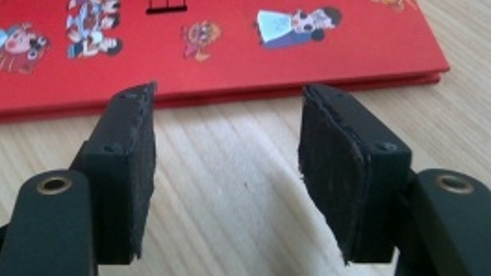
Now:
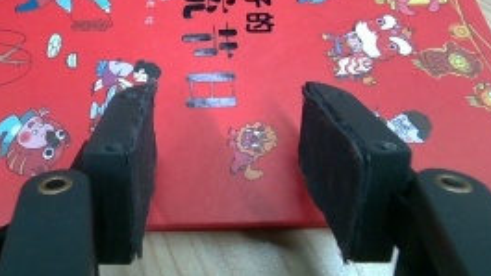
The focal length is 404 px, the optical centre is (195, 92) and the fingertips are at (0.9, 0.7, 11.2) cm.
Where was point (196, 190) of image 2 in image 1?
[156, 71]
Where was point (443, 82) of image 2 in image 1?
out of view
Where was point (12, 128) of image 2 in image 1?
out of view
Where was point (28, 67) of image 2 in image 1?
out of view
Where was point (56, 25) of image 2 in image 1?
out of view
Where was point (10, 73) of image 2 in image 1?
out of view
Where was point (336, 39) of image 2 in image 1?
out of view
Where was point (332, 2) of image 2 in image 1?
out of view
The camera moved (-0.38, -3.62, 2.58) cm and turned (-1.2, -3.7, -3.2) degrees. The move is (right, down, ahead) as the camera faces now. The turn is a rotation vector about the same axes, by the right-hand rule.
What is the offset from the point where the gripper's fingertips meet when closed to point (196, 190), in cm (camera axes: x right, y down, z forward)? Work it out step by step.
Match in image 1: (156, 71)
Lens distortion: small
Without the rotation = (156, 71) rotated by (1.2, 3.7, 3.2) degrees = (184, 61)
Disparity in y = 61 − 190 = -129 px
Pixels from centre = 61 − 92 = -31 px
Depth = (focal length × move down − pixels from centre × move ahead) ÷ disparity = (404 × (-3.62) − (-31) × 2.58) ÷ (-129) = (-1462.48 − (-79.98)) ÷ (-129) = -1382.5 ÷ (-129) = 10.7 cm
Right of the camera = (x − centre x) × depth ÷ focal length = (196 − 195) × 10.7 ÷ 404 = 0.0 cm
Down from the camera = (y − centre y) × depth ÷ focal length = (190 − 92) × 10.7 ÷ 404 = 2.6 cm
From the fingertips = (right, down, depth) − fingertips = (0.0, 2.6, 10.7) − (0.9, 0.7, 11.2) = (-0.9, 1.9, -0.5) cm
Is that point where the fingertips would close? maybe
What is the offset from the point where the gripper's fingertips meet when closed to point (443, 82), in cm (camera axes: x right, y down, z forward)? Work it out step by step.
Match in image 1: out of view, so can't triangulate
Estimated depth ≈ 11.9 cm
Right of the camera = (x − centre x) × depth ÷ focal length = (443 − 195) × 11.9 ÷ 404 = 7.3 cm
Down from the camera = (y − centre y) × depth ÷ focal length = (82 − 92) × 11.9 ÷ 404 = -0.3 cm
From the fingertips = (right, down, depth) − fingertips = (7.3, -0.3, 11.9) − (0.9, 0.7, 11.2) = (6.4, -1.0, 0.7) cm
Is that point where the fingertips would close? no
